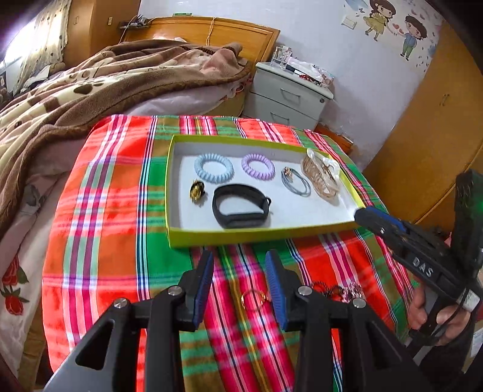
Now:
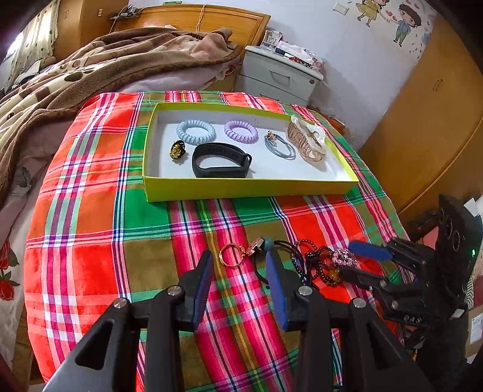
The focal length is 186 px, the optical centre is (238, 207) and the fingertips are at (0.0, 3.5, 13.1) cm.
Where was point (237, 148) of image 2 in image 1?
[256, 190]
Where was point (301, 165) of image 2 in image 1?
[316, 201]
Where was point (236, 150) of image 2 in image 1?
[256, 192]
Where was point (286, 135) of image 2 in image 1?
[301, 168]
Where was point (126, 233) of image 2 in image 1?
[151, 280]
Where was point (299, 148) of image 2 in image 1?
[314, 183]
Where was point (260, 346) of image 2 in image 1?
[275, 377]
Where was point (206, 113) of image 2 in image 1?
[223, 146]
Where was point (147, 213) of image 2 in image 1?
[171, 259]
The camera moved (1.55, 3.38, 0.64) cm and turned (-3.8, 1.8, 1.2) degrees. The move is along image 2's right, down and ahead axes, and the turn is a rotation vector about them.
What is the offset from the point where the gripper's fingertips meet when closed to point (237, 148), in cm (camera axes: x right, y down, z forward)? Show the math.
In image 1: (256, 190)
Lens distortion: too large to triangulate
Depth by eye ≈ 20.9 cm
Right of the camera ≈ -0.2 cm
Down from the camera ≈ -6.9 cm
Offset = (right, down, depth) - fingertips = (-0.2, -6.9, 20.9) - (0.0, 3.5, 13.1) = (-0.2, -10.4, 7.8) cm
Is that point where the fingertips would close? no
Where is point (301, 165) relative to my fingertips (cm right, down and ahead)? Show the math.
In image 1: (316, 201)
Lens distortion: too large to triangulate
Depth by eye ≈ 25.8 cm
Right of the camera ≈ 9.3 cm
Down from the camera ≈ -6.2 cm
Offset = (right, down, depth) - fingertips = (9.3, -6.2, 25.8) - (0.0, 3.5, 13.1) = (9.3, -9.7, 12.7) cm
Is that point where the fingertips would close? no
